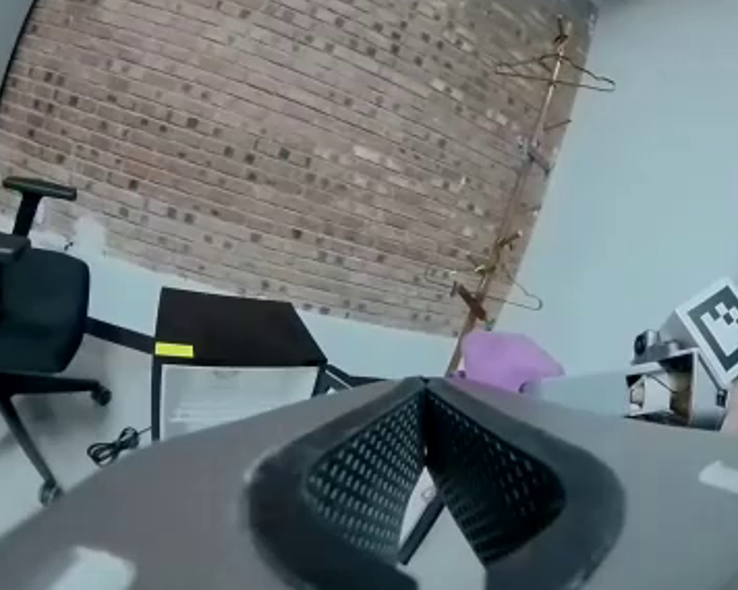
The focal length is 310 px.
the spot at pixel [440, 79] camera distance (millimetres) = 1118
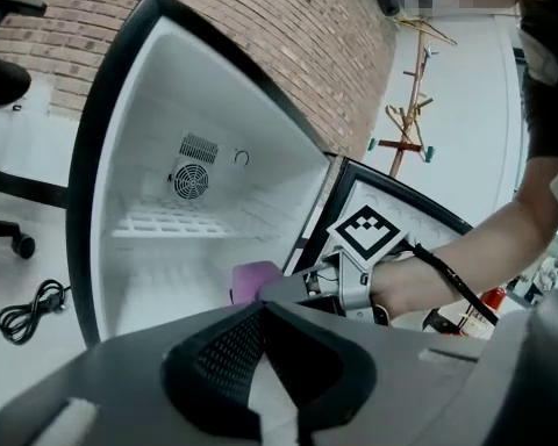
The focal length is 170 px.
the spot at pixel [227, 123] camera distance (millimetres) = 322
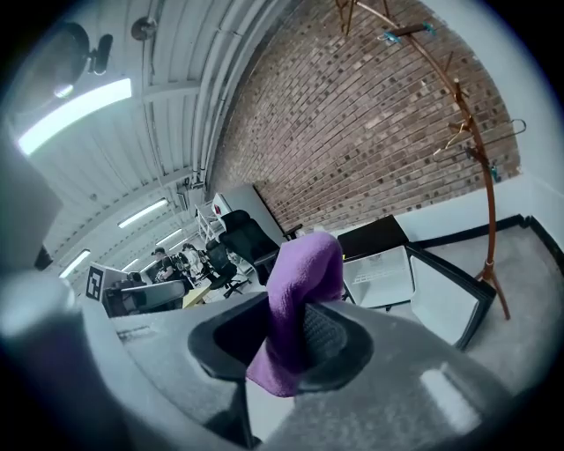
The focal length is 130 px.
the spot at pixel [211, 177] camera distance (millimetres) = 2804
